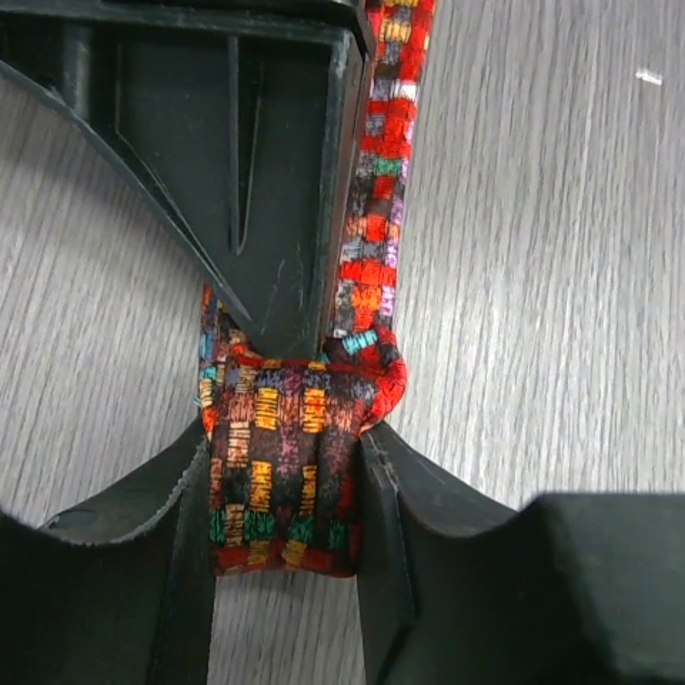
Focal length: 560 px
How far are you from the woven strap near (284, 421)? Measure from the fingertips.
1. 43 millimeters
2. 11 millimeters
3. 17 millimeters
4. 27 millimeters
4

